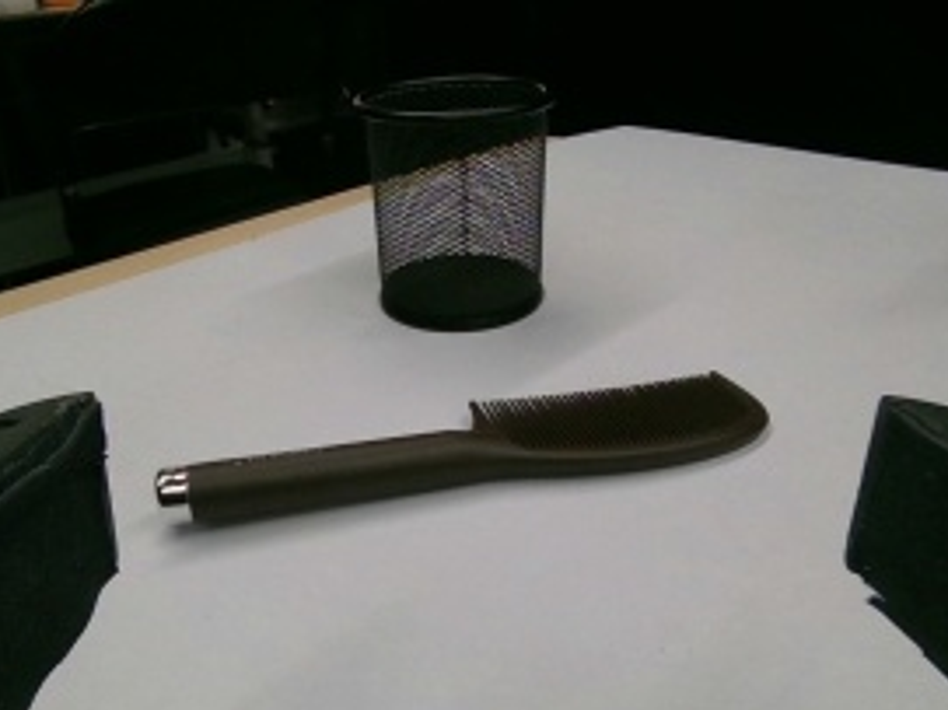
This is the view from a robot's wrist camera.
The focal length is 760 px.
I'd like the real length of the cup located at (456, 197), please. (in inches) Roughly is fine. -> Somewhere around 5in.
What's the grasp width for the cup located at (456, 197)? (in inches) Roughly is fine. -> Something like 3in.
Which one is less deep in the scene, the comb located at (474, 452) or the cup located at (456, 197)? -> The comb, it seems.
